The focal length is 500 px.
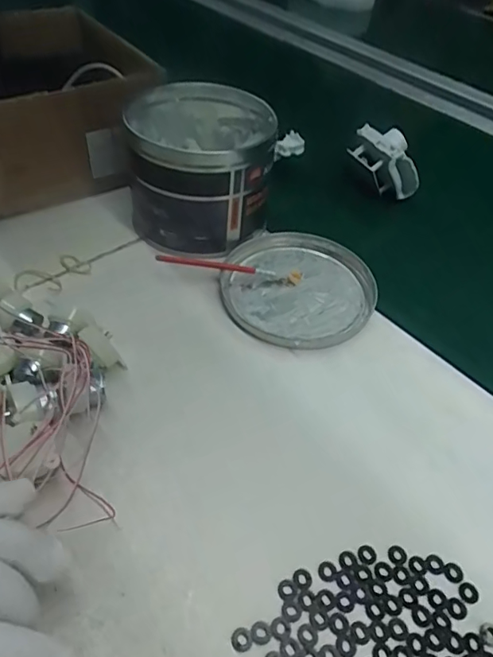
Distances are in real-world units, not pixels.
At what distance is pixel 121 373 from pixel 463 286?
1.838 feet

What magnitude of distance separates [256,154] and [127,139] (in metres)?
0.106

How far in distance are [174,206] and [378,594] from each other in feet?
1.024

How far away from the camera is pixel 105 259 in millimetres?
437

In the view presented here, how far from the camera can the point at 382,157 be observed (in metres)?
0.520

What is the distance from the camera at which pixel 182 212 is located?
415 mm

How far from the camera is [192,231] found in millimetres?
430

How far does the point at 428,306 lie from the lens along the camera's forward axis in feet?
2.482

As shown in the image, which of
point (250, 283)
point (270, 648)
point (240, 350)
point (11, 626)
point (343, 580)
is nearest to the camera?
point (11, 626)

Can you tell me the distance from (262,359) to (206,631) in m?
0.186

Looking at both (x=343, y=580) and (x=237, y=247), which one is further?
(x=237, y=247)

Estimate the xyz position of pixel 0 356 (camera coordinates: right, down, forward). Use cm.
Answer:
(-15.9, 1.8, 32.5)

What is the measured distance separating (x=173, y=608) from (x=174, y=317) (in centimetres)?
20.7

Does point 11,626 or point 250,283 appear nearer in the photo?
point 11,626

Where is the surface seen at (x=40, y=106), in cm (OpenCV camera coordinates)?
(-17.1, -18.5, 41.7)

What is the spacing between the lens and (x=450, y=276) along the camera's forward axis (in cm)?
71.9

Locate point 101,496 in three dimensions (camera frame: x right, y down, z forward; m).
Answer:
(-0.084, 0.097, 0.291)

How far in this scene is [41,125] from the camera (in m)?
0.432

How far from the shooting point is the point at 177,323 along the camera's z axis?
1.297 ft

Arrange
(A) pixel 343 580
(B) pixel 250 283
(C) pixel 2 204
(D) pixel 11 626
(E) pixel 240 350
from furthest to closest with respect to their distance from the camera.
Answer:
(C) pixel 2 204, (B) pixel 250 283, (E) pixel 240 350, (A) pixel 343 580, (D) pixel 11 626

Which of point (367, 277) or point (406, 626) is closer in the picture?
point (406, 626)

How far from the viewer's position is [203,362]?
0.379 metres

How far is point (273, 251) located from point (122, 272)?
13.7cm
